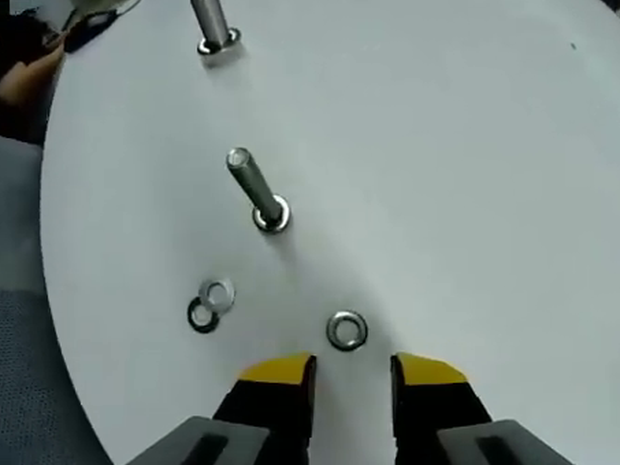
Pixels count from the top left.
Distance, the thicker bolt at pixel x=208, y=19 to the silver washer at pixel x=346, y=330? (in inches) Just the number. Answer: 8.6
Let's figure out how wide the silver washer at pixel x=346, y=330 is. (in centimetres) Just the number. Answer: 1.9
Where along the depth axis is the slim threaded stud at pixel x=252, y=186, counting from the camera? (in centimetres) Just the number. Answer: 10.6
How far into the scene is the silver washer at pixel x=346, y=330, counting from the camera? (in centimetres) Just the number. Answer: 12.9
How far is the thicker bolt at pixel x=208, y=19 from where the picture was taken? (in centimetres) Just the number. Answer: 14.9
